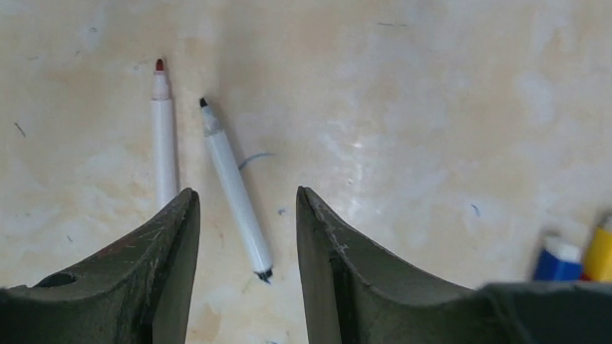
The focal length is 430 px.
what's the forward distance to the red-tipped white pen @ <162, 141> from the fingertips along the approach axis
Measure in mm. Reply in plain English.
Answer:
Along the tool axis, the red-tipped white pen @ <162, 141> sits beyond the tool tip by 40 mm.
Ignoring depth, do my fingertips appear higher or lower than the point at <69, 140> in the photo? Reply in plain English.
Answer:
In the photo, the fingertips appear lower than the point at <69, 140>.
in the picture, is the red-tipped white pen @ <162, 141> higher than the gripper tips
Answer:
Yes.
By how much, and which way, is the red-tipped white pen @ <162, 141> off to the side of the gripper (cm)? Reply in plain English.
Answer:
To line the gripper up with the red-tipped white pen @ <162, 141>, it needs to move 3.8 cm to the left.
